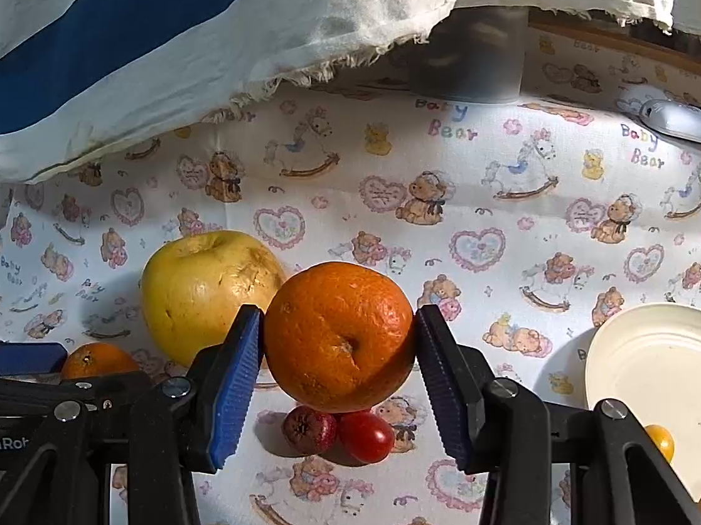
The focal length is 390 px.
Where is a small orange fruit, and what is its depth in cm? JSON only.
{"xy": [337, 329], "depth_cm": 10.5}
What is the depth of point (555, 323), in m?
0.230
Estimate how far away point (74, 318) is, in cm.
23.9
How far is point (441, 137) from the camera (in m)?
0.207
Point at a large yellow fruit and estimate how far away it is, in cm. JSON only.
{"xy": [194, 284], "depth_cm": 17.9}
